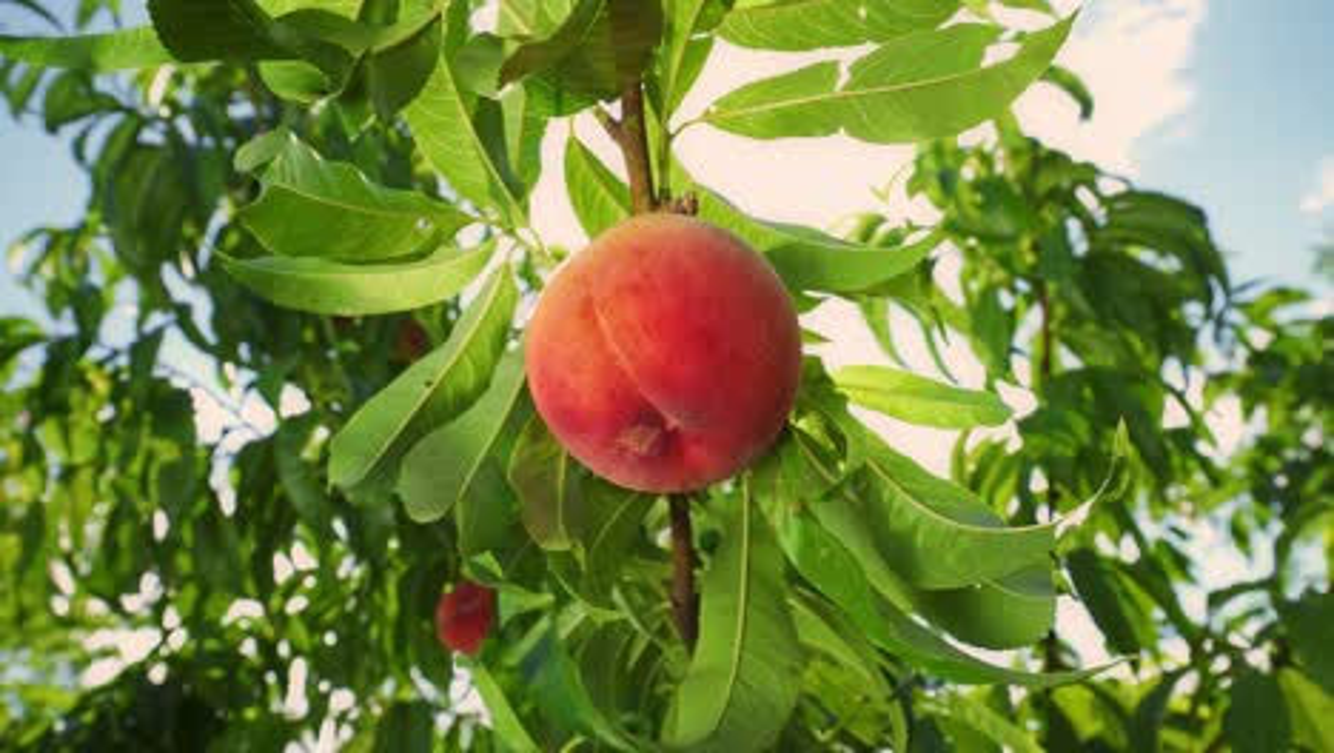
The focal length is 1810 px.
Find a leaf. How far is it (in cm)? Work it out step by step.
Pixel: (893, 89)
Opposite edges: (705, 121), (1050, 61)
Apparent size = sqrt((1050 - 705)**2 + (121 - 61)**2) = 350 px
True size ~ 9.7 cm
Distance = focal length * true size / apparent size = 1810 * 9.7 / 350 = 50.2 cm
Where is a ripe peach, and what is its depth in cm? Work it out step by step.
Pixel: (665, 355)
Opposite edges: (602, 474), (728, 235)
Apparent size = sqrt((728 - 602)**2 + (474 - 235)**2) = 270 px
True size ~ 6.9 cm
Distance = focal length * true size / apparent size = 1810 * 6.9 / 270 = 46.3 cm
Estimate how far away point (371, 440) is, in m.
0.51
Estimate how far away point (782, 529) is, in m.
0.52
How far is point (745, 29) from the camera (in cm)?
51.0
